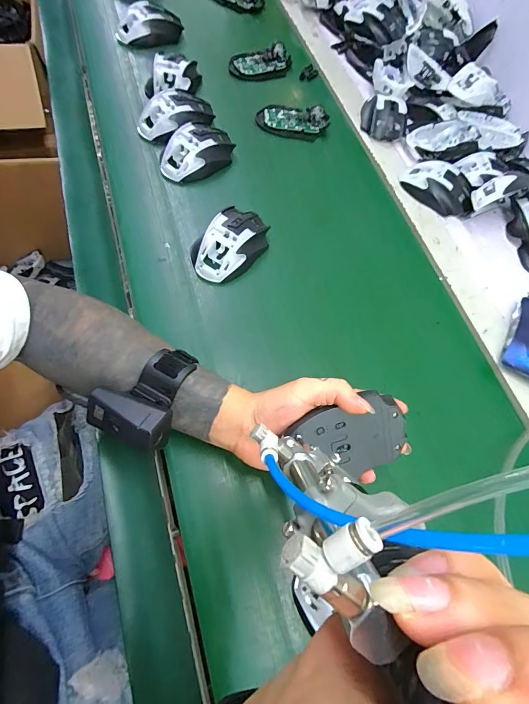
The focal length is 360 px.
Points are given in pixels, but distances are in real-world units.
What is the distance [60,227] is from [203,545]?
2.295 feet

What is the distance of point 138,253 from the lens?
0.45m

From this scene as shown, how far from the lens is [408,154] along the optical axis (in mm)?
617

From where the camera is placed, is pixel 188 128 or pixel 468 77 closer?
pixel 188 128

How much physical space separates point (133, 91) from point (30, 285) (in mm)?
456

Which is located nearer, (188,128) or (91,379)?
(91,379)

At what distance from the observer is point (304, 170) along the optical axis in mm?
632

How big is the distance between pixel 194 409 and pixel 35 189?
63.1 cm

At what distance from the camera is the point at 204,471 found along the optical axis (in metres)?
0.36

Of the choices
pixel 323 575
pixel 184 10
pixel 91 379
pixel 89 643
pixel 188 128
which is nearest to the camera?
pixel 323 575

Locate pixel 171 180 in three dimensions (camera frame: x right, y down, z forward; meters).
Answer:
(-0.131, -0.242, 0.512)

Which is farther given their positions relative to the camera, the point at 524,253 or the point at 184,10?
the point at 184,10

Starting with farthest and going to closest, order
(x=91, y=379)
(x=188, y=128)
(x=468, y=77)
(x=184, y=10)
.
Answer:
(x=184, y=10), (x=468, y=77), (x=188, y=128), (x=91, y=379)

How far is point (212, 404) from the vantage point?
0.31m

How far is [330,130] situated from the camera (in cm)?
60.1

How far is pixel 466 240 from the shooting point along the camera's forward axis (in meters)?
0.54

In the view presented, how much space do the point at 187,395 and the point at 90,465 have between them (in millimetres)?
212

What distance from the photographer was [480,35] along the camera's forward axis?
658mm

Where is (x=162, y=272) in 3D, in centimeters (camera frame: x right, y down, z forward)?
(-12.6, -9.8, 44.8)

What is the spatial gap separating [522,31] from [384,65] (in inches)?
8.95

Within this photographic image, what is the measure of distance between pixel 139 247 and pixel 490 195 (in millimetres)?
475

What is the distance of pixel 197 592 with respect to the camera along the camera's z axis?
1.036 feet

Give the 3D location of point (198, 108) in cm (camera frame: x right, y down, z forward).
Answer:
(-9.9, -36.2, 53.9)
